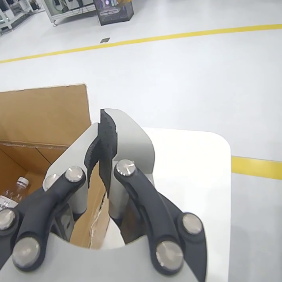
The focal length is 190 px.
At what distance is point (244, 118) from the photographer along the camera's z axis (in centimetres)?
126.3

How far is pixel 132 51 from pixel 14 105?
1893mm

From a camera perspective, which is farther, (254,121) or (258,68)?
(258,68)

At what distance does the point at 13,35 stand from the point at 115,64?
3.123 metres

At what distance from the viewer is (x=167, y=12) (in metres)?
2.422

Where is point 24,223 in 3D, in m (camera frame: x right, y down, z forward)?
(-0.040, 0.029, 0.061)

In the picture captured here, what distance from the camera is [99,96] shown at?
65.27 inches

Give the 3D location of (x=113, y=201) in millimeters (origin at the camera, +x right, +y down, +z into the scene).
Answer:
(-13, 28, 88)

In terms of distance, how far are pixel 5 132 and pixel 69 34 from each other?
116.86 inches

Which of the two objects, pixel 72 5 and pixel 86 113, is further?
pixel 72 5

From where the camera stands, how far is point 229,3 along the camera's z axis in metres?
2.250

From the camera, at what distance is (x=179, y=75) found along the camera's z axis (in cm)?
162.9

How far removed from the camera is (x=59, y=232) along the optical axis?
0.074 meters

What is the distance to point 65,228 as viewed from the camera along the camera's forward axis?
79mm

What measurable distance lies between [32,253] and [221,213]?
41.3 cm

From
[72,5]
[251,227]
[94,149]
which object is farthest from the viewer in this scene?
[72,5]

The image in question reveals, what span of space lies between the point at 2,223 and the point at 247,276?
3.245ft

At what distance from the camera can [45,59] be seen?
2334 millimetres

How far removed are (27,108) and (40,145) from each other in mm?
85

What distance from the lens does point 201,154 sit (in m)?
0.488

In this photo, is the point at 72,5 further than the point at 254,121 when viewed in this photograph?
Yes

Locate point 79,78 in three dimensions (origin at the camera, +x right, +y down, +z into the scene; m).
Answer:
(-0.654, -0.660, 1.900)

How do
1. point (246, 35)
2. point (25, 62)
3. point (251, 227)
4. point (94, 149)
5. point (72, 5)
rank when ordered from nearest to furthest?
point (94, 149) < point (251, 227) < point (246, 35) < point (25, 62) < point (72, 5)
